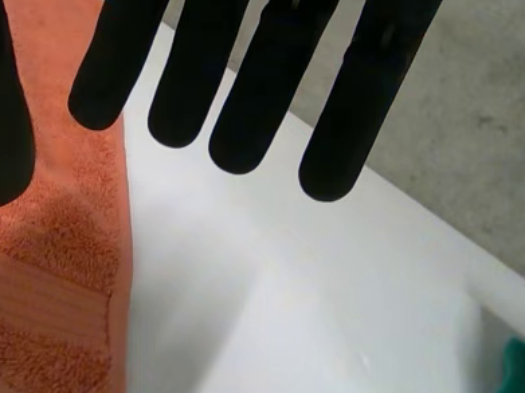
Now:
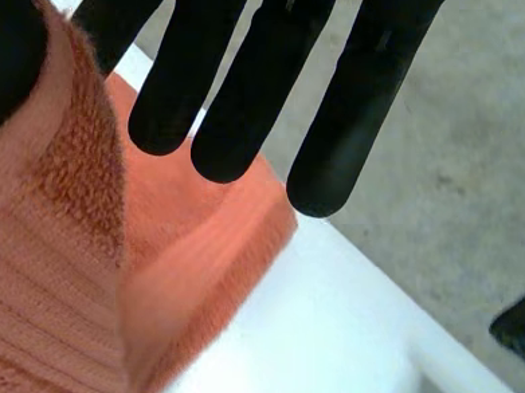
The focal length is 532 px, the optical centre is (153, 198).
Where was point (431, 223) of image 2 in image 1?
[476, 162]
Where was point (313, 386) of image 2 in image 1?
[386, 329]
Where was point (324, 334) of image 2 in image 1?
[388, 282]
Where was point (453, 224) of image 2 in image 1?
[498, 161]
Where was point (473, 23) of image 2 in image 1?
out of view
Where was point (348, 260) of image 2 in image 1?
[399, 208]
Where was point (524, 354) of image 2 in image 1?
out of view
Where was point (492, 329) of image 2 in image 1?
out of view
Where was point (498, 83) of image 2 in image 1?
out of view
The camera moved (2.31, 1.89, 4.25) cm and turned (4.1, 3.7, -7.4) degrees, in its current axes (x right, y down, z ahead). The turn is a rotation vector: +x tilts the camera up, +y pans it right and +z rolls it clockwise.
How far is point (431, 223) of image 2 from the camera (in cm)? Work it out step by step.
In image 1: (476, 162)
Lens distortion: small
With the camera's turn undone = (476, 162) rotated by (-4.1, -3.7, 7.4) degrees = (430, 239)
Shift in y = 239 - 223 = 16 px
Pixels from centre = 239 - 198 = 41 px
Depth = (focal length * move down - pixels from centre * move ahead) / shift = (532 * 1.89 - 41 * 4.25) / 16 = (1005.48 - 174.25) / 16 = 831.23 / 16 = 52.0 cm
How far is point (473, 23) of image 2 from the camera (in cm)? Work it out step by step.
In image 1: out of view, so can't triangulate
Depth ≈ 48.3 cm
